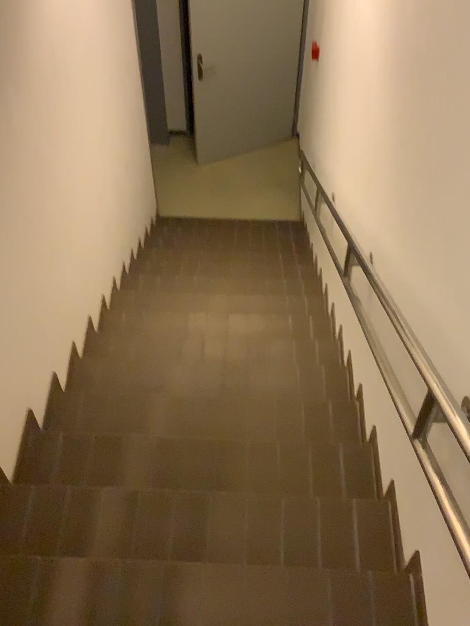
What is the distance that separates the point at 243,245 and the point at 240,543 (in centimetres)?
313

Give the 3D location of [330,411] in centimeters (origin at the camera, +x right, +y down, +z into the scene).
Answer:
(37, 38, 283)

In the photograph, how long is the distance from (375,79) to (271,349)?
126 cm

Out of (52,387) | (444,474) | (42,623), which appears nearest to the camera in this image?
(444,474)

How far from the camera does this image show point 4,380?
223 cm

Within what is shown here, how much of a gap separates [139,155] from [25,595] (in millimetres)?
3365

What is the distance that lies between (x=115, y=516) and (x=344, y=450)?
0.85m

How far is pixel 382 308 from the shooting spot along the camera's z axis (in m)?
2.38

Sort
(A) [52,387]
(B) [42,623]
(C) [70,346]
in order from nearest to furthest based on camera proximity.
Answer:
(B) [42,623] < (A) [52,387] < (C) [70,346]

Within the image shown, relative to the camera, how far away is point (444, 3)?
5.70ft

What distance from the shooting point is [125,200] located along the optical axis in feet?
14.0

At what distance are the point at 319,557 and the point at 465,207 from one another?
1.03m

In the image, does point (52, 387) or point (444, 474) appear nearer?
point (444, 474)

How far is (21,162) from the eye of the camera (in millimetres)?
2364

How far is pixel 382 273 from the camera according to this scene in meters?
2.48

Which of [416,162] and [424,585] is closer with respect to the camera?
[424,585]

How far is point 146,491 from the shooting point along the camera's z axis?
2.28m

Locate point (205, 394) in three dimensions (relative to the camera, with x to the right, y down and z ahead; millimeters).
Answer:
(-118, 328, 2937)

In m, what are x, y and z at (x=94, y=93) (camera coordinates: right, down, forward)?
(-0.65, -1.02, 3.41)

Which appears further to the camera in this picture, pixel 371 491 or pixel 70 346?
pixel 70 346

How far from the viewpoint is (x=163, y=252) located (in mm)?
4813

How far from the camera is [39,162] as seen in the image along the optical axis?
2560mm

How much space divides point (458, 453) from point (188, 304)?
2469 mm
